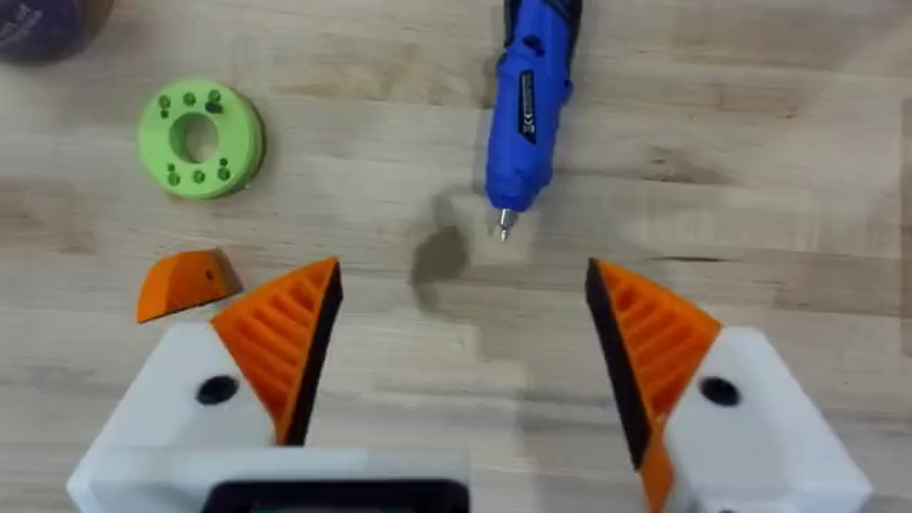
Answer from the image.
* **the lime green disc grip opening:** 9.1cm.
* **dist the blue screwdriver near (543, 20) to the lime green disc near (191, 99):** 26.8cm.
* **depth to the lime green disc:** 39.5cm.
